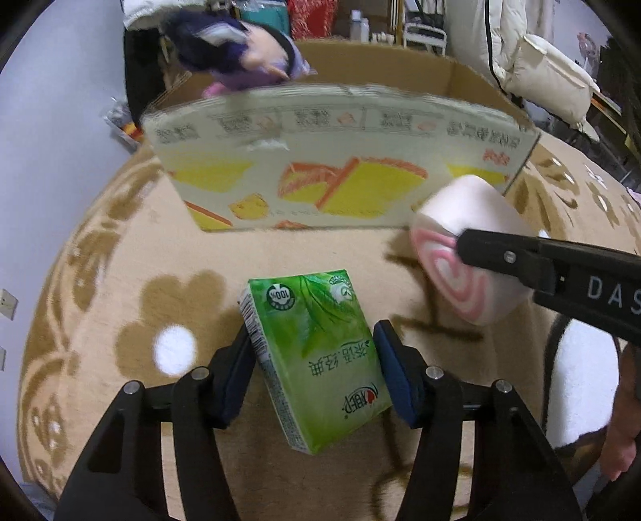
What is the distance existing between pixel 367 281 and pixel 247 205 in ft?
0.317

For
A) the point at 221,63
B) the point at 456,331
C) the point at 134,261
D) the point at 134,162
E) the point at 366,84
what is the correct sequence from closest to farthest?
the point at 221,63
the point at 456,331
the point at 134,261
the point at 366,84
the point at 134,162

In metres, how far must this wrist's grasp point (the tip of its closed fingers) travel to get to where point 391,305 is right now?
0.054

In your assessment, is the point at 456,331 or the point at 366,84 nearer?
the point at 456,331

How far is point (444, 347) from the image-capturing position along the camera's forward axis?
0.443ft

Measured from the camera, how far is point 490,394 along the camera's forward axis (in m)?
0.060

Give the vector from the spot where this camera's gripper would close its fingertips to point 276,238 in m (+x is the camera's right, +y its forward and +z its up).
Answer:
(-0.030, 0.054, 0.052)

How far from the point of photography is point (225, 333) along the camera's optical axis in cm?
14.3

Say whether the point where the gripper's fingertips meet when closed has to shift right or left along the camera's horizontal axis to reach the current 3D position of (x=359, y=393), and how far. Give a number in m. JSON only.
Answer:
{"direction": "right", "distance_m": 0.017}

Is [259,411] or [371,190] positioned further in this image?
[371,190]

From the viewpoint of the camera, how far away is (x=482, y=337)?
0.443 feet

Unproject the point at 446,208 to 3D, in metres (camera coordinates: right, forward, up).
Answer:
(0.070, 0.118, 0.029)

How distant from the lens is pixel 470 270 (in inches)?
4.26

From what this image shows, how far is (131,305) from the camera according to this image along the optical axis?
0.495 ft

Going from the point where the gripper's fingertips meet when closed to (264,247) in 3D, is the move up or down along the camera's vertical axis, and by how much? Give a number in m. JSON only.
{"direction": "up", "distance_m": 0.046}

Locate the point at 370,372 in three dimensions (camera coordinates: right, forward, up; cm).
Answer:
(2.3, 9.7, -4.8)

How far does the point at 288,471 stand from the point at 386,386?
0.243 ft

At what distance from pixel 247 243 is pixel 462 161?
16.1 cm

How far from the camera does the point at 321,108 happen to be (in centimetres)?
9.9

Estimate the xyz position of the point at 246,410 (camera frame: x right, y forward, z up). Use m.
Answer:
(-0.040, 0.117, -0.083)

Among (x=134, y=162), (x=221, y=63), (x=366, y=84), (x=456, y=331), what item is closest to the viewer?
(x=221, y=63)

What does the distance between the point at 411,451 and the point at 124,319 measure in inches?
8.45

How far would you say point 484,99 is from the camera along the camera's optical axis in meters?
0.140

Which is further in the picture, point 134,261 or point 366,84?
point 366,84

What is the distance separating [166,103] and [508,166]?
0.230 metres

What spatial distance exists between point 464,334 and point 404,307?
4.6 cm

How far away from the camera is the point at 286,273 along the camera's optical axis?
168mm
